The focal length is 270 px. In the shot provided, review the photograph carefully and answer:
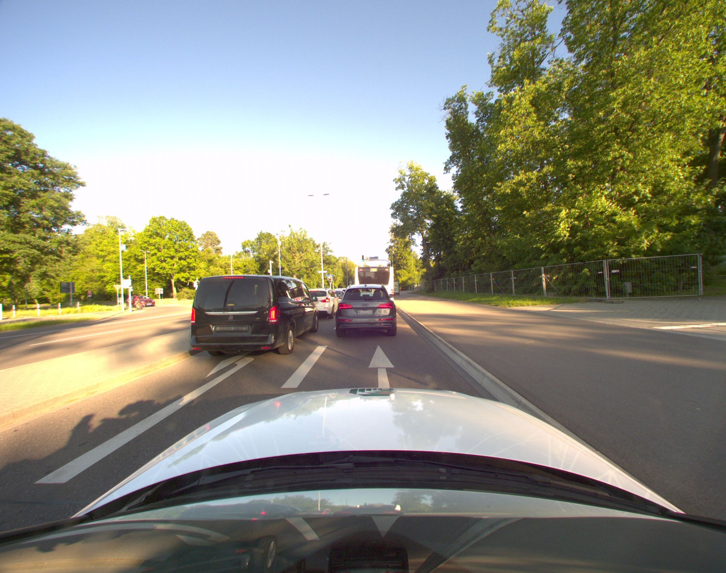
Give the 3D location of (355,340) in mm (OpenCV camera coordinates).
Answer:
(-378, 1575, 7775)

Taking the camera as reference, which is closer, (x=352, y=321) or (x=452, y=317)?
(x=352, y=321)

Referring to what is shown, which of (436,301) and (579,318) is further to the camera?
(436,301)

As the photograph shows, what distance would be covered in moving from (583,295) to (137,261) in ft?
286

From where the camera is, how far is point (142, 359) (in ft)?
18.5

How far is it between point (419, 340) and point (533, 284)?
14.2m

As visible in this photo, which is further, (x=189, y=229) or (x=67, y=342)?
(x=189, y=229)

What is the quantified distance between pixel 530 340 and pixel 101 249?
9283 centimetres

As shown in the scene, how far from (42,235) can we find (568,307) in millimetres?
41595

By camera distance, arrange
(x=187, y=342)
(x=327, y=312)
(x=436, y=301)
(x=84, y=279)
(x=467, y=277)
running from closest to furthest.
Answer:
1. (x=187, y=342)
2. (x=327, y=312)
3. (x=436, y=301)
4. (x=467, y=277)
5. (x=84, y=279)

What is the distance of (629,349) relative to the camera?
494 cm

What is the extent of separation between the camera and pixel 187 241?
6886 centimetres

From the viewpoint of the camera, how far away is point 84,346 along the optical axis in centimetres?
782

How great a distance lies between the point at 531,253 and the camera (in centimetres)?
1928

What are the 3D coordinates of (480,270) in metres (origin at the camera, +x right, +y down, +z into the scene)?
(11.62, -1.48, 28.17)

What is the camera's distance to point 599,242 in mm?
15099

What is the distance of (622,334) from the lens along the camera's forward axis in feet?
20.1

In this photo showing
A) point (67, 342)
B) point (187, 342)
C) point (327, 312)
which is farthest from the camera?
point (327, 312)

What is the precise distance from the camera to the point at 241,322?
18.2ft

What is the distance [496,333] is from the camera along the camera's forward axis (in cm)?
713

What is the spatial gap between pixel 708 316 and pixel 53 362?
52.3ft

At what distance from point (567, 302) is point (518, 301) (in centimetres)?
219

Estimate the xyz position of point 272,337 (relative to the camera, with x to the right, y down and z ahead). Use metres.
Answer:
(-1.94, 1.04, 5.52)
